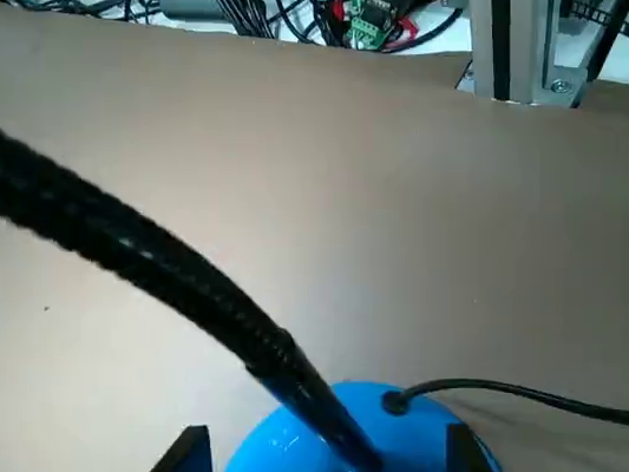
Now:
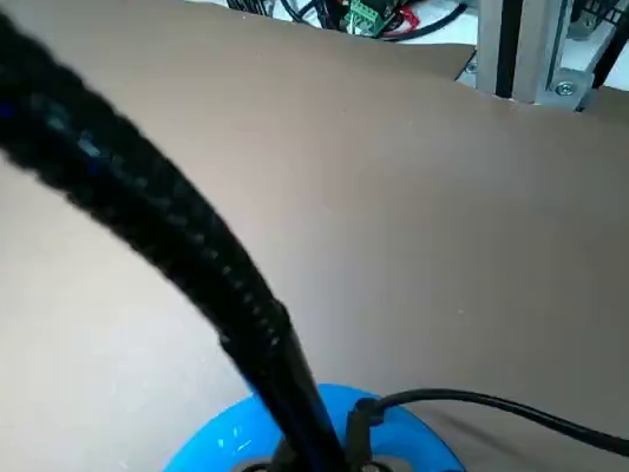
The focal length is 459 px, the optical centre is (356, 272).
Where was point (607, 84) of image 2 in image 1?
[601, 77]
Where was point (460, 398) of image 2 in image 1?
[479, 385]
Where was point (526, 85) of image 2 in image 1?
[523, 86]
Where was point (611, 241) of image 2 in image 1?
[612, 229]
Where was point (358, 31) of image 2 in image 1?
[360, 45]
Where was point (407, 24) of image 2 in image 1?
[407, 33]
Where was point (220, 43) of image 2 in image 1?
[232, 69]
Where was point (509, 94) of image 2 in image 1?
[507, 97]
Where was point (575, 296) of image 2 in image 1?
[579, 284]
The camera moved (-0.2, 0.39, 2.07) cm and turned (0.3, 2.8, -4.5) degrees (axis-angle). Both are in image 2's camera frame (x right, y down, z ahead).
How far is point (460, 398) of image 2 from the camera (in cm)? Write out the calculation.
Match in image 1: (479, 385)
Lens distortion: small
Corrected for the turn = (479, 385) rotated by (-0.3, -2.8, 4.5) degrees = (446, 395)
Shift in x = 446 - 460 = -14 px
Pixels from centre = 446 - 356 = 90 px
Depth = (focal length * move right - pixels from centre * move ahead) / shift = (459 * (-0.2) - 90 * 2.07) / (-14) = (-91.8 - 186.3) / (-14) = -278.1 / (-14) = 19.9 cm
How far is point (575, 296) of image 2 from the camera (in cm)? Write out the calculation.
Match in image 1: (579, 284)
Lens distortion: small
Corrected for the turn = (579, 284) rotated by (-0.3, -2.8, 4.5) degrees = (550, 302)
Shift in x = 550 - 575 = -25 px
Pixels from centre = 550 - 356 = 194 px
Depth = (focal length * move right - pixels from centre * move ahead) / shift = (459 * (-0.2) - 194 * 2.07) / (-25) = (-91.8 - 401.58) / (-25) = -493.38 / (-25) = 19.7 cm
